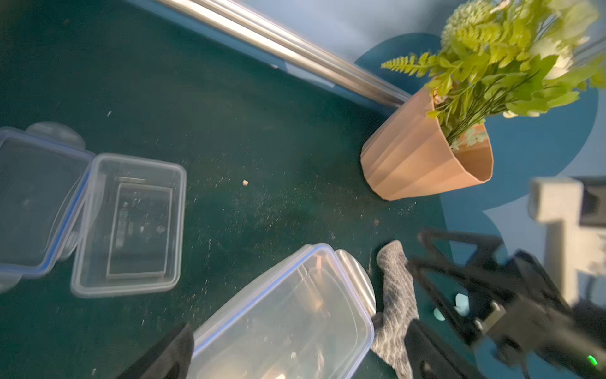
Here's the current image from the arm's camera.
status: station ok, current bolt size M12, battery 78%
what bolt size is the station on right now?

M12

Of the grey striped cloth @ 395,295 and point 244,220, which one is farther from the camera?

The farther one is the grey striped cloth @ 395,295.

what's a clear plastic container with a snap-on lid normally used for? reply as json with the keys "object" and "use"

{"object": "clear plastic container", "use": "storing or carrying food"}

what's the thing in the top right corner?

a potted plant

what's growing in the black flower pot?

the pot is pink, with leafy greenery in it

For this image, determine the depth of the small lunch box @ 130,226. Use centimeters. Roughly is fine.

Its depth is about 25 cm.

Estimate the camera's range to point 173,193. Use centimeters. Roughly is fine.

About 28 cm.

